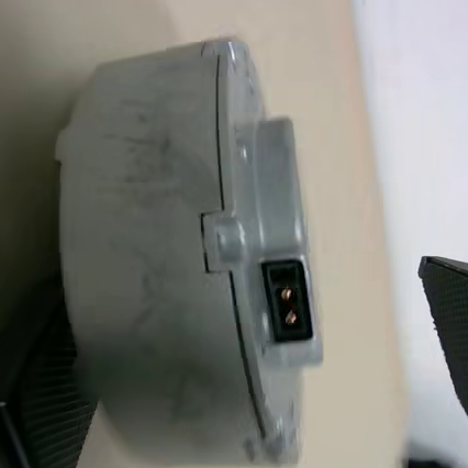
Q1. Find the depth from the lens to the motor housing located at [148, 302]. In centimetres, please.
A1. 6.3 cm

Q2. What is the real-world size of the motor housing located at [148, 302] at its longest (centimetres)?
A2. 7.4 cm

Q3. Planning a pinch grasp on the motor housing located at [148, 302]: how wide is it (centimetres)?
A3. 3.9 cm

